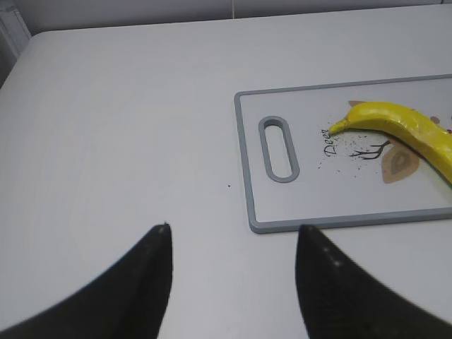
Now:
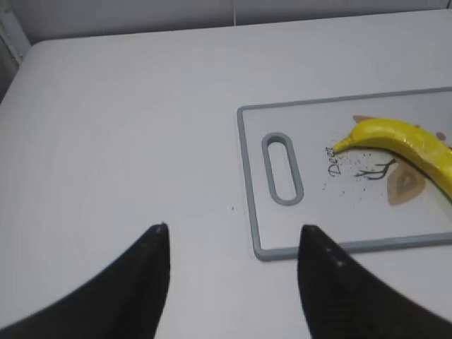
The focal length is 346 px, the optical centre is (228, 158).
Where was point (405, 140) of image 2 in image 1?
[400, 121]
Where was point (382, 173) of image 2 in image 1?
[377, 153]
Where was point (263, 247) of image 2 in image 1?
[258, 220]
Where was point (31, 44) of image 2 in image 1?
[32, 35]
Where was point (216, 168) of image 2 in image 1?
[213, 149]
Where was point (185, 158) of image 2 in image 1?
[182, 140]
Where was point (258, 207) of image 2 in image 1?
[254, 184]
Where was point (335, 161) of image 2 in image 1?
[331, 142]
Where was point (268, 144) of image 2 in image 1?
[264, 127]
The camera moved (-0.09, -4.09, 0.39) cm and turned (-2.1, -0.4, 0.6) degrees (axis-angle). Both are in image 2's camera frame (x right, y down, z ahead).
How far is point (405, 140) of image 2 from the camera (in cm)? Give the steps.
Match in image 1: (400, 121)
Lens distortion: small
With the camera's turn undone = (400, 121) rotated by (2.1, 0.4, -0.6) degrees = (403, 106)
Disparity in y = 106 − 140 = -34 px
Pixels from centre = 106 − 158 = -52 px
Depth = (focal length × move down − pixels from centre × move ahead) / disparity = (346 × (-4.09) − (-52) × 0.39) / (-34) = (-1415.14 − (-20.28)) / (-34) = -1394.86 / (-34) = 41.0 cm
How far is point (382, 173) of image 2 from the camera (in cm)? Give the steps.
Match in image 1: (377, 153)
Lens distortion: small
With the camera's turn undone = (377, 153) rotated by (2.1, 0.4, -0.6) degrees = (380, 139)
Disparity in y = 139 − 173 = -34 px
Pixels from centre = 139 − 158 = -19 px
Depth = (focal length × move down − pixels from centre × move ahead) / disparity = (346 × (-4.09) − (-19) × 0.39) / (-34) = (-1415.14 − (-7.41)) / (-34) = -1407.73 / (-34) = 41.4 cm
